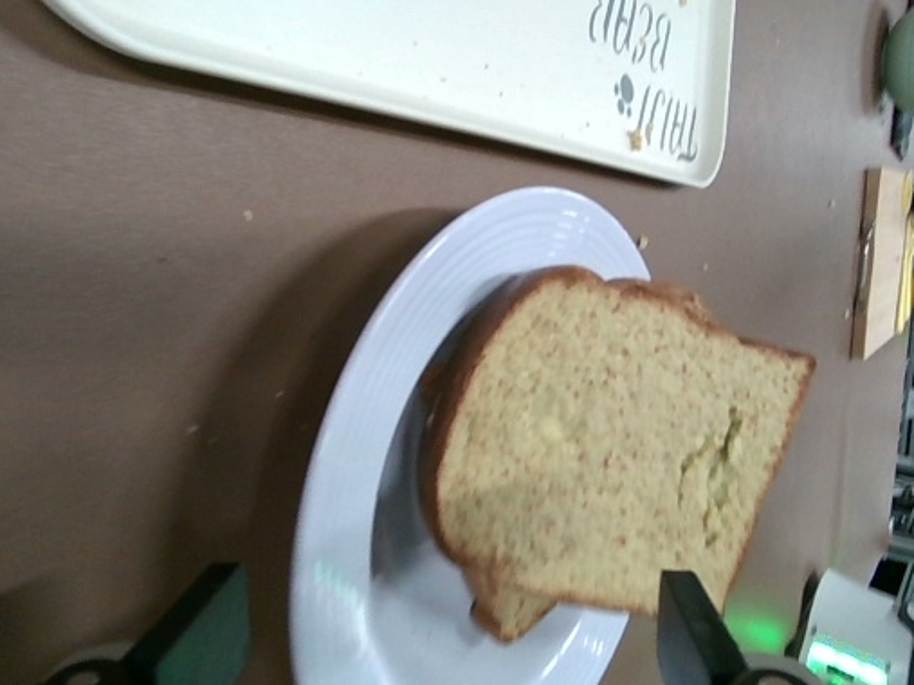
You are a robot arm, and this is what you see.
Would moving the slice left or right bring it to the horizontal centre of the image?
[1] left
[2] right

1

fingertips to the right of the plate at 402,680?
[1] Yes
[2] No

1

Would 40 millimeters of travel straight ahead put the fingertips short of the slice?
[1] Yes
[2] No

1

